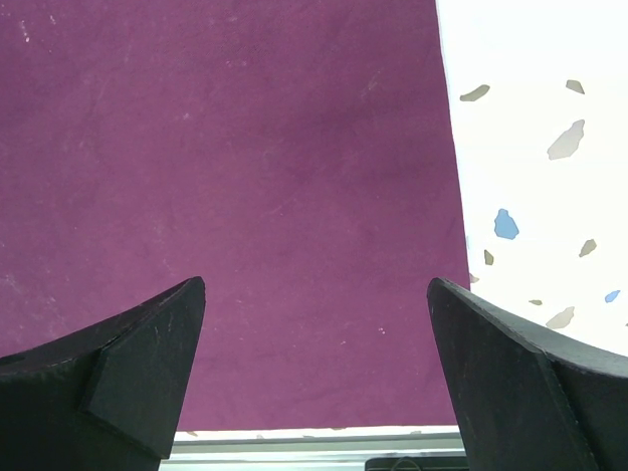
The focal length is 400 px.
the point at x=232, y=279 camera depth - 274 millimeters.
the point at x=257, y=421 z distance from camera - 351 millimeters.
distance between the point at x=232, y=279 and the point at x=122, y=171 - 98 millimeters.
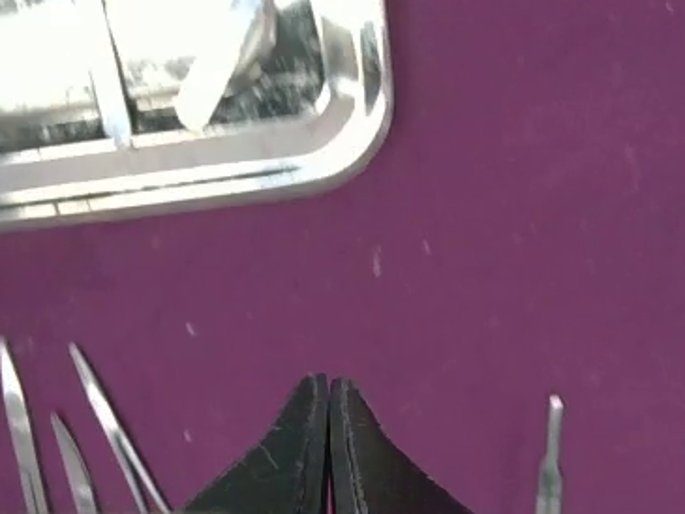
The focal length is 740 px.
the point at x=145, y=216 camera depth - 274 millimeters.
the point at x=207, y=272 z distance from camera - 279 millimeters.
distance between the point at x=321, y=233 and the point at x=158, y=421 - 109 millimeters.
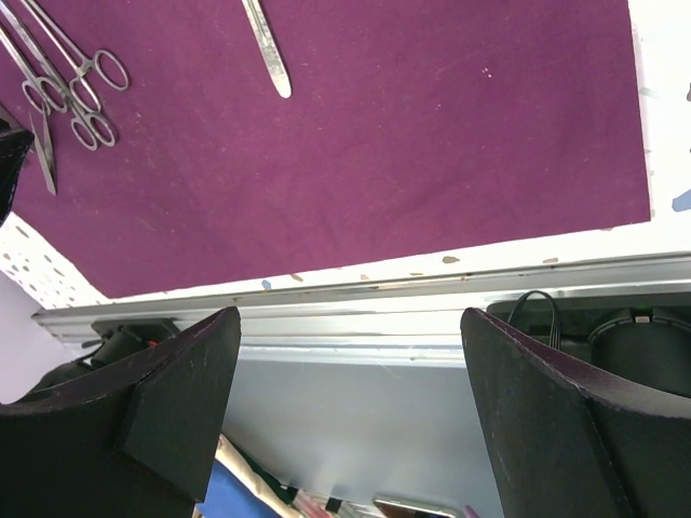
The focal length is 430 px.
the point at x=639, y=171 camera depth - 216 millimeters.
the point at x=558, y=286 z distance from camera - 285 millimeters.
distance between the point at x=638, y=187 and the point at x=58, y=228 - 558 millimeters.
